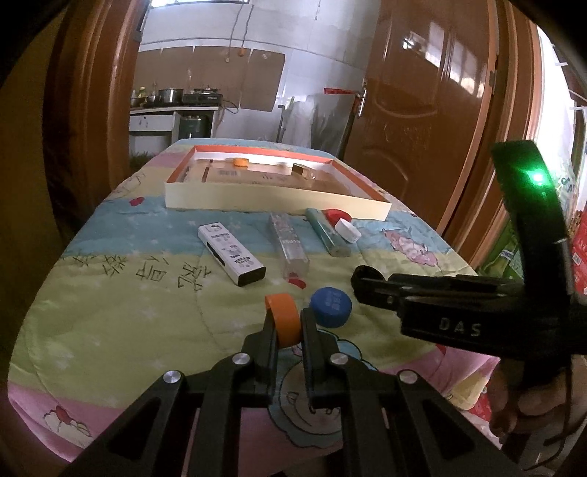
**how long is the thing, the orange bottle cap
Answer in millimetres. Format: JSON**
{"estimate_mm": 27}

**What depth would a depth sensor at the camera report for the quilted cloth in millimetres? Format: JSON**
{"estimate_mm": 115}

